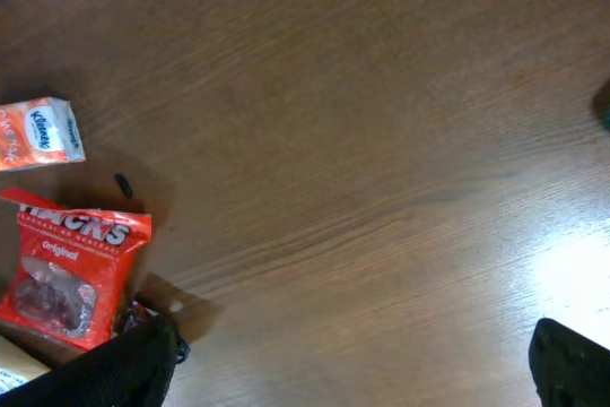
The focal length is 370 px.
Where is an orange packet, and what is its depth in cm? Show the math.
Location: (36, 140)
Opposite edges: (31, 101), (39, 165)
Size in pixels = √((39 - 31)² + (165 - 101)²) = 64 px
Real size ≈ 5.2 cm
Depth = focal length · real size / size in pixels = 370 · 5.2 / 64 = 30.1 cm
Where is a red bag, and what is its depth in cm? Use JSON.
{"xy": [81, 243], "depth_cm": 31.3}
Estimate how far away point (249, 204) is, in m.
0.331
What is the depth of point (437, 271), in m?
0.334
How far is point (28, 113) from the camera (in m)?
0.295
